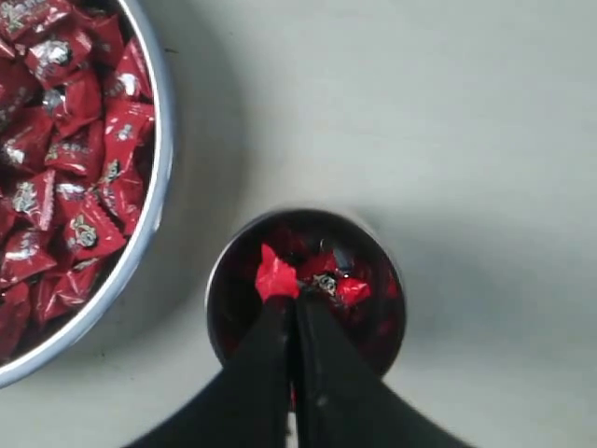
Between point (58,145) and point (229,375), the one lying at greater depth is point (58,145).
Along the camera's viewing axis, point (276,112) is 23.0cm out.
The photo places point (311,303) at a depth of 10.9cm.
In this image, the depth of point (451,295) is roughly 22.1cm.
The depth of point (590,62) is 22.2cm.
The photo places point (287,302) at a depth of 10.8cm.
